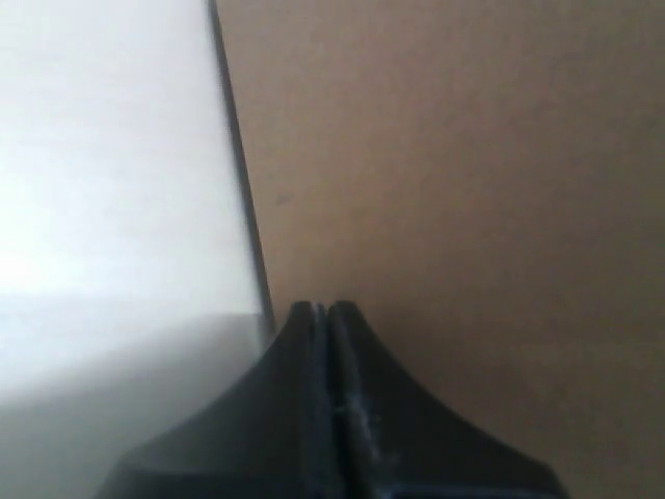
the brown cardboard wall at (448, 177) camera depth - 10.8cm
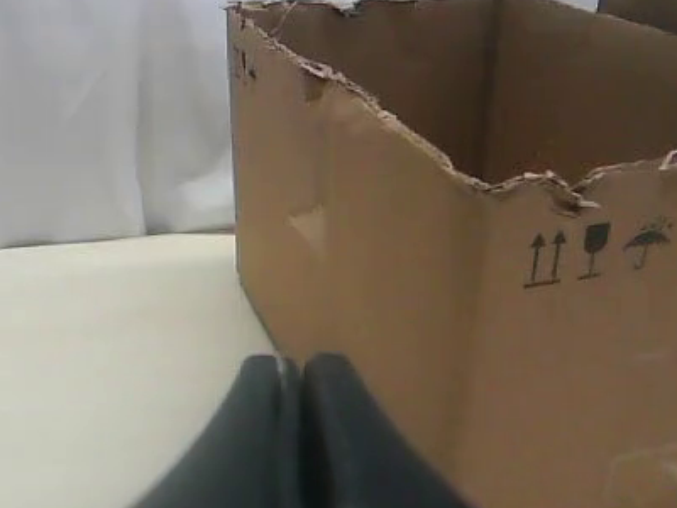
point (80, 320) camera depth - 56.8cm
